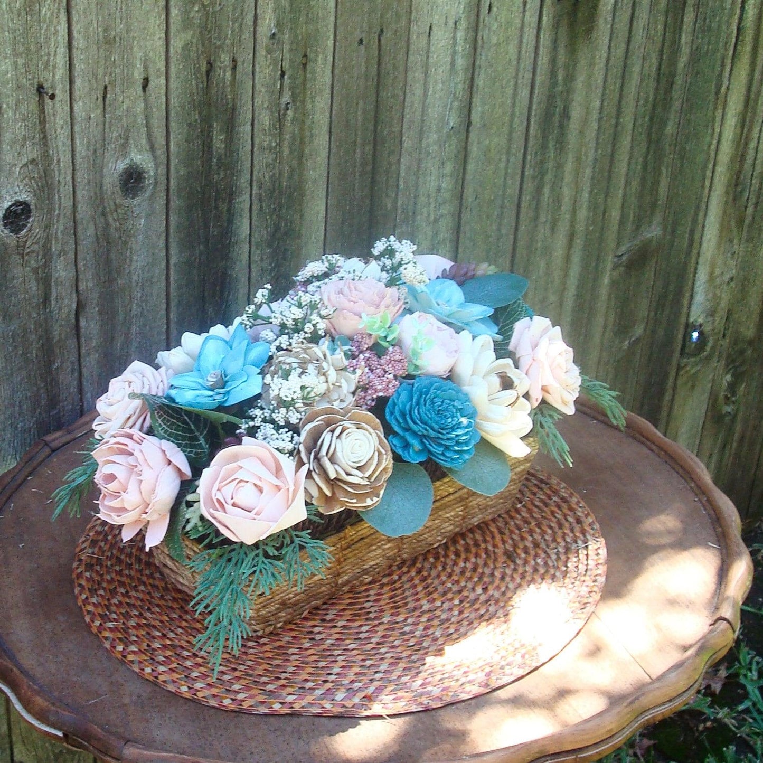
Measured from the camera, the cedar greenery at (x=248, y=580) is 82.4 cm away.
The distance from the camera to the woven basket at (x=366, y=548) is 89.7 cm.
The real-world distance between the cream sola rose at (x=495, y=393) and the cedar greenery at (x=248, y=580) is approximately 21.0 cm.
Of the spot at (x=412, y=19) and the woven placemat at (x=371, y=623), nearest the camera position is the woven placemat at (x=371, y=623).
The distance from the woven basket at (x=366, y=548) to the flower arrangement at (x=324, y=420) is 11.1 cm.
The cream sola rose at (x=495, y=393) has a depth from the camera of 90.2 cm.
